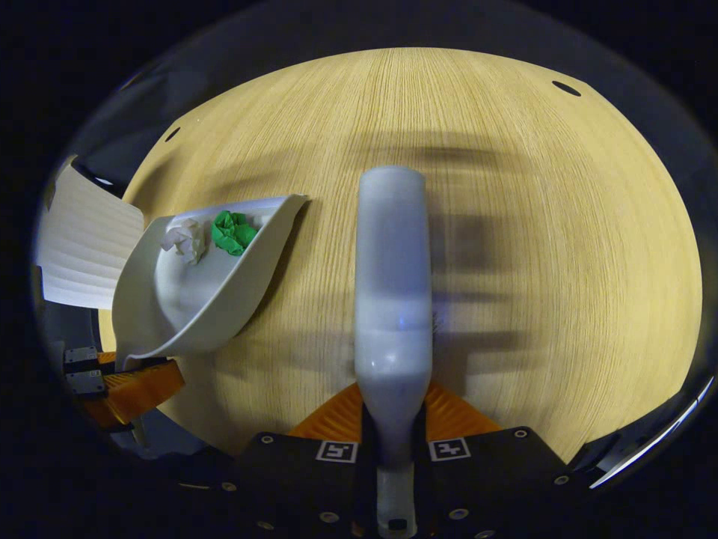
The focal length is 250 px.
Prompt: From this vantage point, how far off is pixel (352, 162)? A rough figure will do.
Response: 18 cm.

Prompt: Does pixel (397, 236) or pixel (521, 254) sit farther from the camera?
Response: Pixel (521, 254).

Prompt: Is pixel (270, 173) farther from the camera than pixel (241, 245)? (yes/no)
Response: Yes.

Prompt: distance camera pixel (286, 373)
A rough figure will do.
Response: 15 cm.

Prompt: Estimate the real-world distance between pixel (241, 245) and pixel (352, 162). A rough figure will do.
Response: 11 cm.

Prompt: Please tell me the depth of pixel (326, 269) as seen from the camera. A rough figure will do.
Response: 16 cm.

